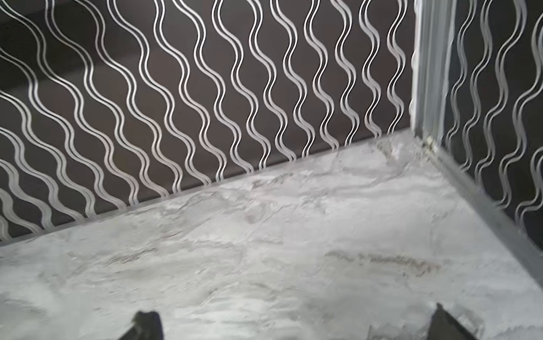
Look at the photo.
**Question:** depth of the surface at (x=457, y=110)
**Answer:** roughly 41.7 centimeters

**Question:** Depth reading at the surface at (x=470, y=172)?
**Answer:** roughly 42.1 centimeters

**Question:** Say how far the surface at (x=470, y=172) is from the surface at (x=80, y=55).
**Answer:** roughly 59.9 centimeters

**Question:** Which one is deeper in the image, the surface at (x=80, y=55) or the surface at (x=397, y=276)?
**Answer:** the surface at (x=80, y=55)

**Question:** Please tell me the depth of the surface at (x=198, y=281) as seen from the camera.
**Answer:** roughly 37.3 centimeters

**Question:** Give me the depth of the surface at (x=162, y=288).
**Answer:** roughly 38.2 centimeters

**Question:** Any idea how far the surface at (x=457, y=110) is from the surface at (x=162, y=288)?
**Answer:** roughly 48.5 centimeters

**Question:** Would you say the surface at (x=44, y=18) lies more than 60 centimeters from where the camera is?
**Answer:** no

